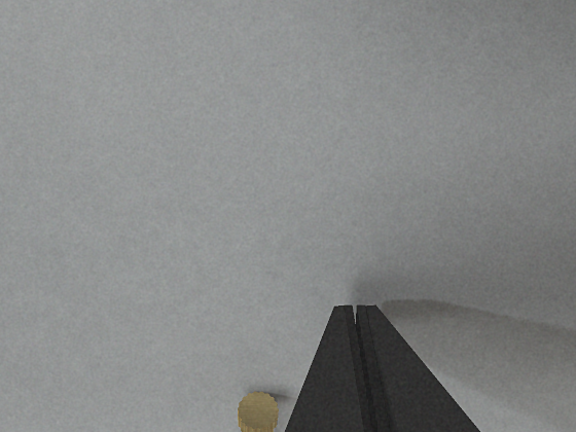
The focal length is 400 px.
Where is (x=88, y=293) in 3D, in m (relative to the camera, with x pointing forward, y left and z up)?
(0.101, 0.051, -0.020)

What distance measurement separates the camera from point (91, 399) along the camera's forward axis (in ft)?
0.405

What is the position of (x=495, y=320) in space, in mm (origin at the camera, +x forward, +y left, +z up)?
(105, -54, -27)

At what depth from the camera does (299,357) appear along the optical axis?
0.113 meters

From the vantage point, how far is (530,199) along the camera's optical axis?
0.086 meters

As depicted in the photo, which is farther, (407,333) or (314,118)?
(407,333)

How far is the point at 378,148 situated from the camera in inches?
3.18

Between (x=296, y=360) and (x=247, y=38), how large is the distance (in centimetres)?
8.5

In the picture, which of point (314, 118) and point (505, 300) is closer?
point (314, 118)

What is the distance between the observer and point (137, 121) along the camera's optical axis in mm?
78

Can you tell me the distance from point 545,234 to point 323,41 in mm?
66

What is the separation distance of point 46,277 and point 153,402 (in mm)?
54

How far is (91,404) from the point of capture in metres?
0.125

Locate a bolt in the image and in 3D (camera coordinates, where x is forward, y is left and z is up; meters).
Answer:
[257,422], at (0.112, 0.009, -0.058)

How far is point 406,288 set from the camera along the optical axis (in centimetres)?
9.9

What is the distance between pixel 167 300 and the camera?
102 mm

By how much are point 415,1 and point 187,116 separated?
0.148ft
